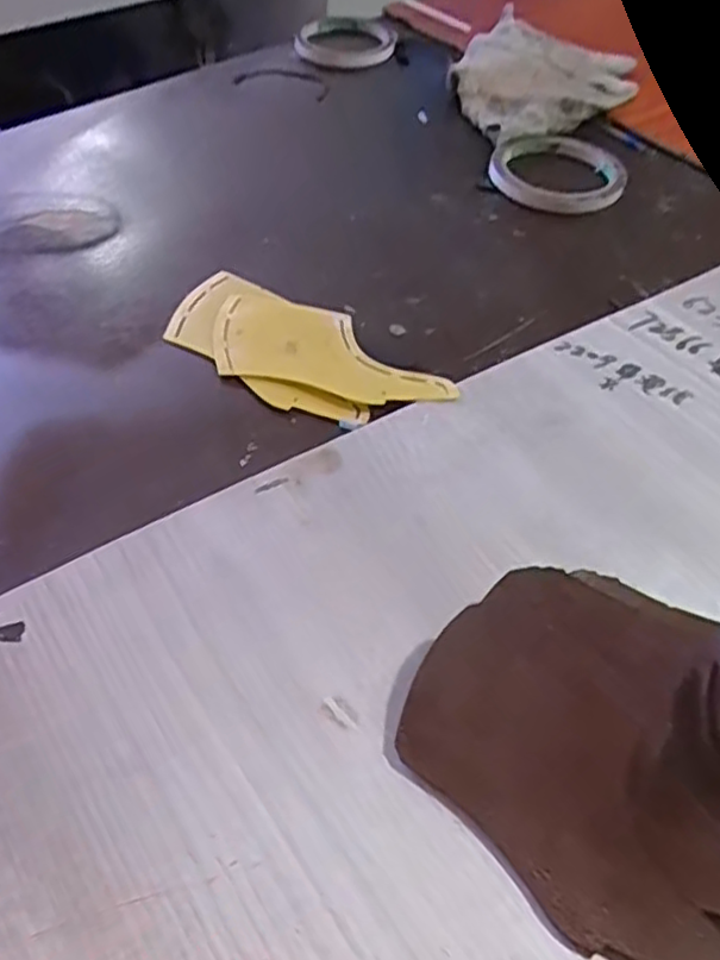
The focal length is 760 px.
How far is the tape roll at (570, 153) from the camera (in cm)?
55.3
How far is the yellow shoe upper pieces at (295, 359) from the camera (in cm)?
42.9
